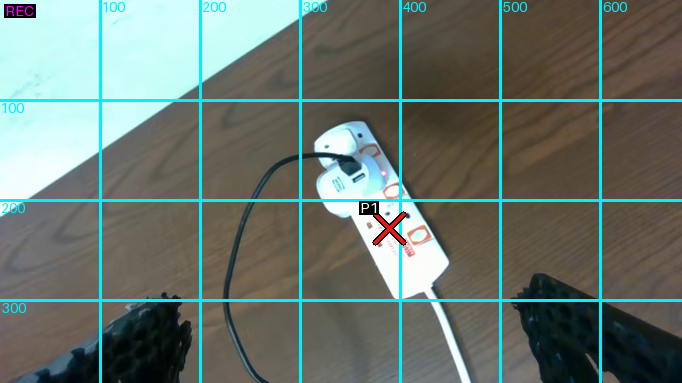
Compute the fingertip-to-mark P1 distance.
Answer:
0.270 m
